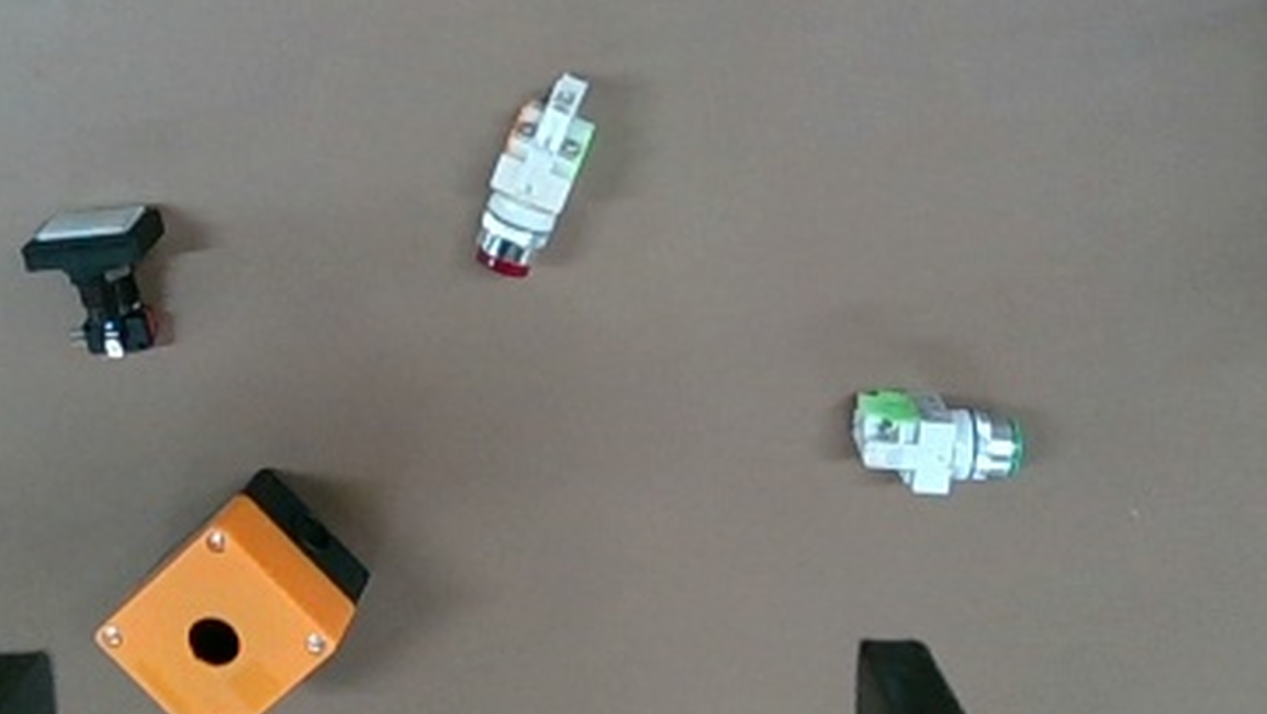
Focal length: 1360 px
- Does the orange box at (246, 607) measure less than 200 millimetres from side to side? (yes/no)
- yes
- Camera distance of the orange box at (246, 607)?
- about 550 millimetres
